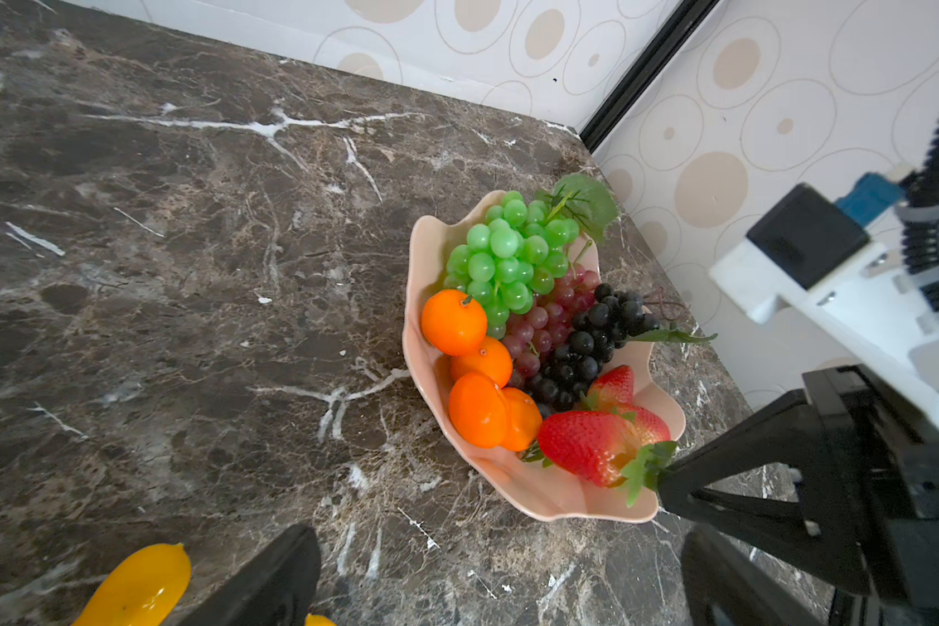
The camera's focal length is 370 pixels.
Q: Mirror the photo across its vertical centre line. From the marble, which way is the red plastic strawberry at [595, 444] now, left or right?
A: left
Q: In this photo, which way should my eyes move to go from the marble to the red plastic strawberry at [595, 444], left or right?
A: right
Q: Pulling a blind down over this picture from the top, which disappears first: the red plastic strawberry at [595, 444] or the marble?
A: the marble
